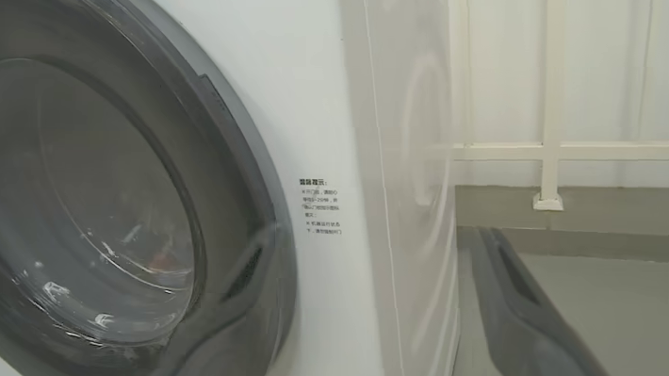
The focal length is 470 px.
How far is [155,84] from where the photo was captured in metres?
0.326

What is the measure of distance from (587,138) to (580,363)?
4.140ft

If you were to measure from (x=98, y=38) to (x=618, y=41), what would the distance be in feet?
3.719

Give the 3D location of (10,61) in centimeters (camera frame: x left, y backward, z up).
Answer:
(29.6, -43.8, 11.5)

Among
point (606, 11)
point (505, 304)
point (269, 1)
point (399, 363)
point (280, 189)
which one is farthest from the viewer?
point (606, 11)

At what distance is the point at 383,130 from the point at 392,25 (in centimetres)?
8.9

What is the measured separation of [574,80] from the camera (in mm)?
1122

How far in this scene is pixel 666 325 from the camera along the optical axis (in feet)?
2.698

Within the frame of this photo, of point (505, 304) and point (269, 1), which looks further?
point (269, 1)

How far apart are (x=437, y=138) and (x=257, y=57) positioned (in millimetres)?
328

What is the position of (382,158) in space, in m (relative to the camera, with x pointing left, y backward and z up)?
(-0.038, -0.373, 0.023)

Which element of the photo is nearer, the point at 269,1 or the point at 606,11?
the point at 269,1

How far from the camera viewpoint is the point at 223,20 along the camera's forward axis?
0.325 metres

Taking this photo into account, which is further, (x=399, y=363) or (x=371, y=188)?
(x=399, y=363)

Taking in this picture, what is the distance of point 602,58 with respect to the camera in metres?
1.082

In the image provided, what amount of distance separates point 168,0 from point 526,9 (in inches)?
39.88

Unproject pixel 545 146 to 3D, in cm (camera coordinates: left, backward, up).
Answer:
(-54.0, -116.2, 10.7)

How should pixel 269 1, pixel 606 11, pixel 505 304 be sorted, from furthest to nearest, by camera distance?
1. pixel 606 11
2. pixel 269 1
3. pixel 505 304

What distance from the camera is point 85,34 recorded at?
0.337m

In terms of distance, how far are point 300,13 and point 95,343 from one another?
0.426 meters

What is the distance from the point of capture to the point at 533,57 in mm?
1138

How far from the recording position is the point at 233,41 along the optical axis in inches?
12.96

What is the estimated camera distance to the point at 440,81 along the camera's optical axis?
0.611 metres
